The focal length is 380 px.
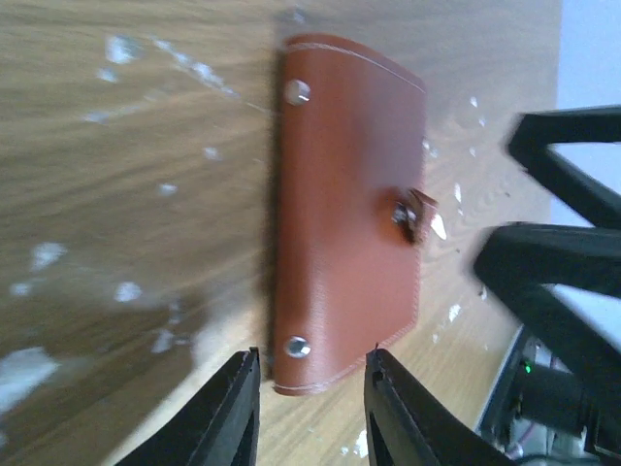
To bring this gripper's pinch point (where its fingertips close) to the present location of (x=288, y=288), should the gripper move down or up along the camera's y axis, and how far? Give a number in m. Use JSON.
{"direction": "up", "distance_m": 0.019}

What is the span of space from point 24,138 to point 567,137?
0.496 feet

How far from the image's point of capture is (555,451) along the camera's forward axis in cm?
40.0

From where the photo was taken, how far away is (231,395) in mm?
71

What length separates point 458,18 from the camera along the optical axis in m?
0.21

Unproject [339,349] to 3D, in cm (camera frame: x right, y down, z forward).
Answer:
(1.0, 3.8, 12.7)

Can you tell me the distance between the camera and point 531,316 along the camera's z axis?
0.282 ft

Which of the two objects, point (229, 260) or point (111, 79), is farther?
point (229, 260)

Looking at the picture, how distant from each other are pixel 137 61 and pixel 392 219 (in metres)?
0.10

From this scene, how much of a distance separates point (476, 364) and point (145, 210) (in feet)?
1.03

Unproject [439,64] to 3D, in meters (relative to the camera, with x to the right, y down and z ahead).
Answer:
(0.068, -0.090, 0.198)

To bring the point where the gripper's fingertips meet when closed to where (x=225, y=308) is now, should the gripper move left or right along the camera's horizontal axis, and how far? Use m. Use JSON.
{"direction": "left", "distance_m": 0.024}

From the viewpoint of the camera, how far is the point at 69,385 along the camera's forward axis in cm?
7.6

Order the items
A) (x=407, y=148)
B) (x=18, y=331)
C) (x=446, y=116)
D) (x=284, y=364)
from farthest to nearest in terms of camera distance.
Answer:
1. (x=446, y=116)
2. (x=407, y=148)
3. (x=284, y=364)
4. (x=18, y=331)

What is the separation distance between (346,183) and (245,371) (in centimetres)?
6.5

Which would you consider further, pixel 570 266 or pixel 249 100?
pixel 249 100

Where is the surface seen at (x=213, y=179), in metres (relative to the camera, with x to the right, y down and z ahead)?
(-0.024, -0.015, 0.098)

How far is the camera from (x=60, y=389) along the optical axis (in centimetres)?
7.5

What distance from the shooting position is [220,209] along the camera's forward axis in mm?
101

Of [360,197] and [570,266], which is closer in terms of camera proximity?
[570,266]

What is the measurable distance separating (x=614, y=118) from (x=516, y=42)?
0.798 ft

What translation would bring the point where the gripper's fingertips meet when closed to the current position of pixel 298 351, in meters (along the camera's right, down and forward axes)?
(-0.004, 0.001, 0.020)

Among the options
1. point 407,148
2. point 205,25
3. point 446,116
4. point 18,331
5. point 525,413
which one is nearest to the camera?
point 18,331

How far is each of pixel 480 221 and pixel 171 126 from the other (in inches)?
10.00

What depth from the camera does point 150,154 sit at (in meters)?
0.08

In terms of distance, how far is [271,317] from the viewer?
120 millimetres

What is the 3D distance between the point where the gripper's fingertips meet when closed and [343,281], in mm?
37
